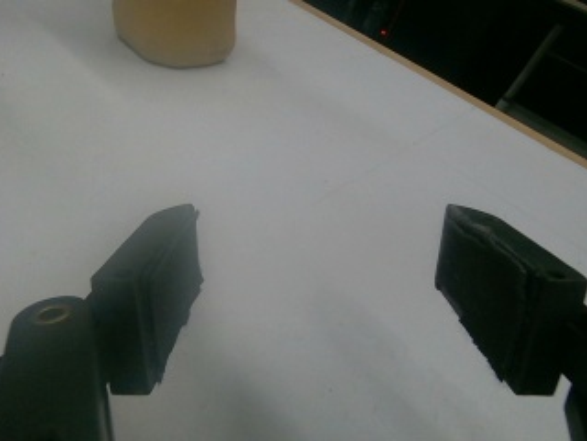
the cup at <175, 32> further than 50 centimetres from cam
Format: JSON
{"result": false}
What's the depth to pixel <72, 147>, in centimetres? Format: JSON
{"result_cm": 18.6}
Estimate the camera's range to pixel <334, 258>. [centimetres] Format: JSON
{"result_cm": 18.4}
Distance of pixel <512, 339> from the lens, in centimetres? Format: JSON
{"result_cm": 7.5}
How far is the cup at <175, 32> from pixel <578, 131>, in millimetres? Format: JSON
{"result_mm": 1582}
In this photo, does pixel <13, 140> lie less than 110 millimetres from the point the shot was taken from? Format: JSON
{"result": false}
